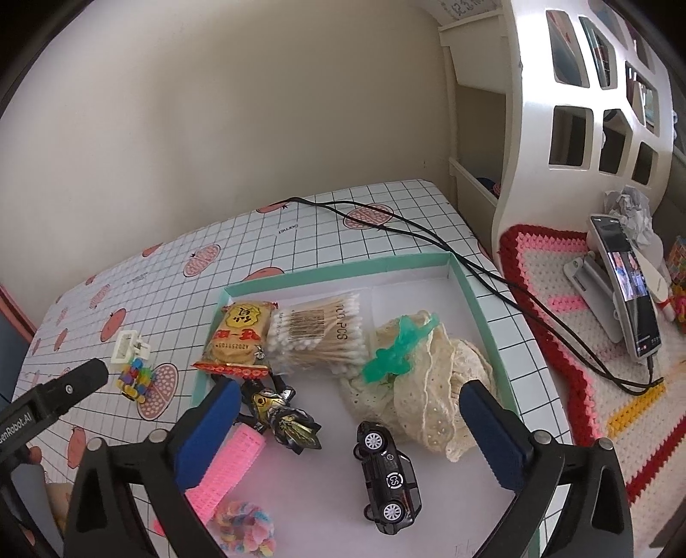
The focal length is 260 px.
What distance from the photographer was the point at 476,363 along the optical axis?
156mm

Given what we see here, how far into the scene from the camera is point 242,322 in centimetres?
19.5

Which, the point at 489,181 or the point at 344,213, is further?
the point at 489,181

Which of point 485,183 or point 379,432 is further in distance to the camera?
point 485,183

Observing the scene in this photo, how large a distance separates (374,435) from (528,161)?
25.5 centimetres

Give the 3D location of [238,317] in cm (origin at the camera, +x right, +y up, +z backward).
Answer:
(-8.9, -1.2, -20.1)

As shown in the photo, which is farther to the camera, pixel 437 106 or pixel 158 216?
pixel 158 216

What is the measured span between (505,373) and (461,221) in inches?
8.94

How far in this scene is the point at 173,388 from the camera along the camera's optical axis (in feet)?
0.712

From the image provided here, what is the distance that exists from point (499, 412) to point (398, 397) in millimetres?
80

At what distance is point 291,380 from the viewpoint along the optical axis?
19.8cm

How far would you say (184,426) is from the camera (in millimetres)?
66

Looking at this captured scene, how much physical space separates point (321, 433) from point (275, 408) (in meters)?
0.040

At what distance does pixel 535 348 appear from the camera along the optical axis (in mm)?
182

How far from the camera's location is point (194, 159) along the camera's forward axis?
15.93 inches

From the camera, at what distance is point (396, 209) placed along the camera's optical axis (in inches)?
13.77

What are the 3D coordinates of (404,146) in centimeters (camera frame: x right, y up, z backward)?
(10.8, 29.8, -43.2)

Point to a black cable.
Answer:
[428, 240]
